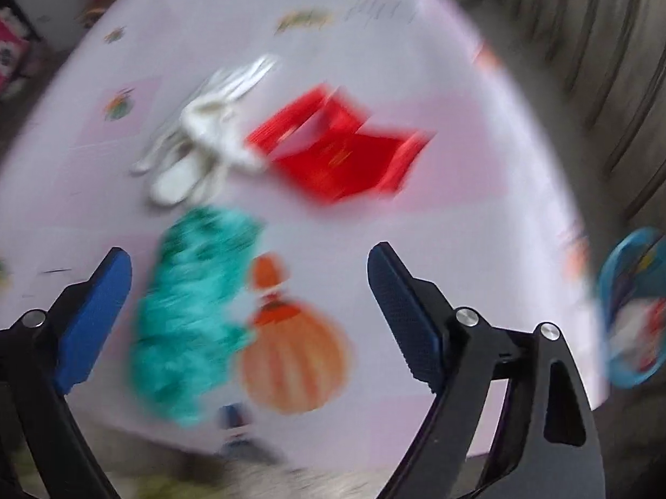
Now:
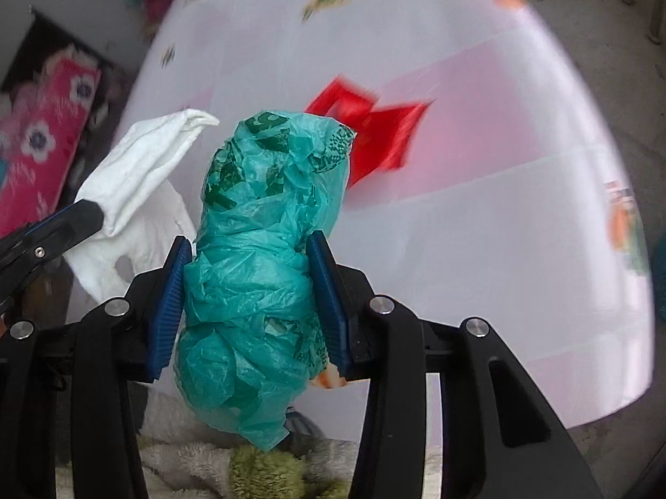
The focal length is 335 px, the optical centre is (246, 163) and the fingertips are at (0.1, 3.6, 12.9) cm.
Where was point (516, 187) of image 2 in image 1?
[490, 222]
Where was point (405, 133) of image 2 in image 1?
[407, 157]
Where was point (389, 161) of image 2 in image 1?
[386, 182]
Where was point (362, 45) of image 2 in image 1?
[339, 70]
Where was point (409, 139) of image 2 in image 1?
[411, 162]
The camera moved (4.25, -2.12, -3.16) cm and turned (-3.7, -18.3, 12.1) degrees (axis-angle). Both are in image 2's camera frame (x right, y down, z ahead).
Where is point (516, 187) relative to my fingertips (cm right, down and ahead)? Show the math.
Match in image 1: (490, 222)
Lens distortion: noticeable, but triangulation still works here
Without the rotation = (490, 222) rotated by (3.7, 18.3, -12.1) degrees = (719, 132)
Parallax in x = 719 − 516 = 203 px
Pixels from centre = 719 − 246 = 473 px
Depth = (focal length × move right − pixels from centre × move ahead) ÷ parallax = (335 × 4.25 − 473 × (-3.16)) ÷ 203 = (1423.75 − (-1494.68)) ÷ 203 = 2918.43 ÷ 203 = 14.4 cm
Right of the camera ≈ 15.4 cm
Down from the camera ≈ 1.4 cm
From the fingertips = (right, down, depth) − fingertips = (15.4, 1.4, 14.4) − (0.1, 3.6, 12.9) = (15.3, -2.2, 1.5) cm
Is that point where the fingertips would close? no
